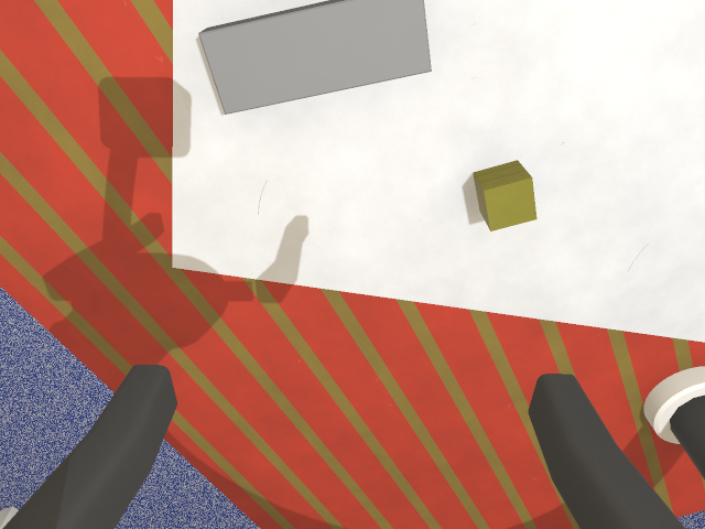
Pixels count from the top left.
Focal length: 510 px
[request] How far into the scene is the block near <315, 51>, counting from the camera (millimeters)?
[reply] I'd estimate 306 mm.
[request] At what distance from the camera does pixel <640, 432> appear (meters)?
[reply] Looks like 0.54 m.
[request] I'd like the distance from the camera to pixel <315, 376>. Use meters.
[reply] Maybe 0.49 m.
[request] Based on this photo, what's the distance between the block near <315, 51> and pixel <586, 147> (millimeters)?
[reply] Just about 208 mm.
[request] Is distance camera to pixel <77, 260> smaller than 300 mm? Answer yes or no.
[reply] no
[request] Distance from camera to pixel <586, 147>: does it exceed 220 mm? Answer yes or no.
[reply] yes
